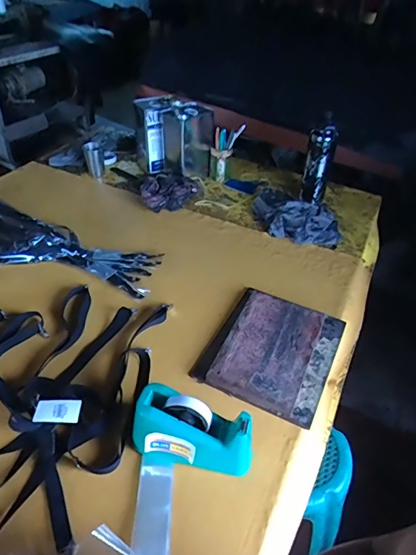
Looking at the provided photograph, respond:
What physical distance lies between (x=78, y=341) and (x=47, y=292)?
0.604ft

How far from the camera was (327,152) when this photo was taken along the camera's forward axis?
121.4cm

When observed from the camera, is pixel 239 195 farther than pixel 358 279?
Yes

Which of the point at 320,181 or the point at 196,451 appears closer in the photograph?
the point at 196,451

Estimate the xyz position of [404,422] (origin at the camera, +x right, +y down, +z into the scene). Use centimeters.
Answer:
(76.9, 56.5, 160.2)

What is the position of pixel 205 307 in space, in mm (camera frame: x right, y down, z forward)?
(-6, 71, 976)

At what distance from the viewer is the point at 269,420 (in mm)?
754

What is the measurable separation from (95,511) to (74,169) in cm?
112.4

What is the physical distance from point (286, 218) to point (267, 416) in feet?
1.980

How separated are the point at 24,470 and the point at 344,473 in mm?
699

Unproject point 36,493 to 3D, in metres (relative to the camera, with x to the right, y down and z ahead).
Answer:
(-0.269, 0.338, 0.642)

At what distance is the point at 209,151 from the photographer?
1378 millimetres

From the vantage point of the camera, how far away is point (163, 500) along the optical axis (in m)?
0.655

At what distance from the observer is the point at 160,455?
2.313 ft

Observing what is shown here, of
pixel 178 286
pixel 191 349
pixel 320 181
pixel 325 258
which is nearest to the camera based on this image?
pixel 191 349

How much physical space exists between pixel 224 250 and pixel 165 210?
27.1 centimetres

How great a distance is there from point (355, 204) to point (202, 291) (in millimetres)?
654

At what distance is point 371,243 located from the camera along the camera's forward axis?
1.191m

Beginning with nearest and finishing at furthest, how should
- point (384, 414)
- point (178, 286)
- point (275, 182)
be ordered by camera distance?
point (178, 286) → point (275, 182) → point (384, 414)

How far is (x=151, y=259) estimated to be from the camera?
3.516ft

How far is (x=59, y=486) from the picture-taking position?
651 millimetres

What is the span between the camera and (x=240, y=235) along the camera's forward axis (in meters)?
1.164

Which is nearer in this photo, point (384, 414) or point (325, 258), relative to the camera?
point (325, 258)
